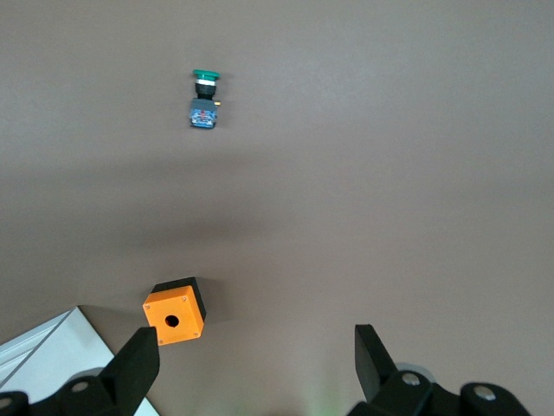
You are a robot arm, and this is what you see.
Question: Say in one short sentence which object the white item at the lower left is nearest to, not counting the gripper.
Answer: The white item is nearest to the orange and black block.

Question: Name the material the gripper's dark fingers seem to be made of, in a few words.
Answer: Black plastic or painted metal

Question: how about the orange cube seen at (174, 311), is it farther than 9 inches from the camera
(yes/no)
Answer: Yes

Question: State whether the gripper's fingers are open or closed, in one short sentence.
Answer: The gripper's fingers are open.

